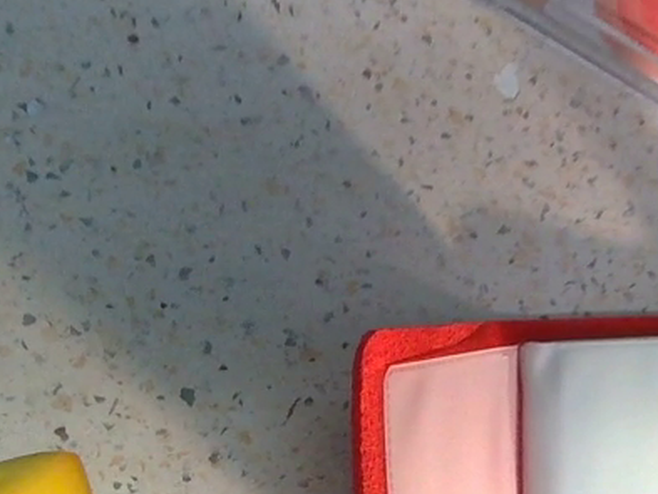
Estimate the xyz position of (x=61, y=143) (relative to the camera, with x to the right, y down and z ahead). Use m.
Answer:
(-0.061, -0.024, 0.157)

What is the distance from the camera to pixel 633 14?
0.17 meters

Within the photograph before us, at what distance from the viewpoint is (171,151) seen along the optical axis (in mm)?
161

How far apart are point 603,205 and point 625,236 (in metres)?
0.01

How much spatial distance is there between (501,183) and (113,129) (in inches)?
3.90

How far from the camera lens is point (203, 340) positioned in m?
0.16

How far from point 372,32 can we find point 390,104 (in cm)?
2.0

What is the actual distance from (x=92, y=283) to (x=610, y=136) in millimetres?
144

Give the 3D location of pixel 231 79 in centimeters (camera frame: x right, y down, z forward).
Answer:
(-2.4, -4.1, 16.5)

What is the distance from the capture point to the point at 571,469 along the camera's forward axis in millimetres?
169

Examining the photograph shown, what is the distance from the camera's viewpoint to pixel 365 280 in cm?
16.6

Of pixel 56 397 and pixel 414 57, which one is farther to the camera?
pixel 414 57

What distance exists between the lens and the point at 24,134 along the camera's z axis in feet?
0.51

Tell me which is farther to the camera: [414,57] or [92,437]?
[414,57]

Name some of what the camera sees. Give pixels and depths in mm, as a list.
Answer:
- open red card holder (620, 489): 166 mm

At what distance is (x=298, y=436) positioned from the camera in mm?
160

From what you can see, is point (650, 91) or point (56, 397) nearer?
point (56, 397)

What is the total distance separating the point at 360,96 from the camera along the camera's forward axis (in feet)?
0.56
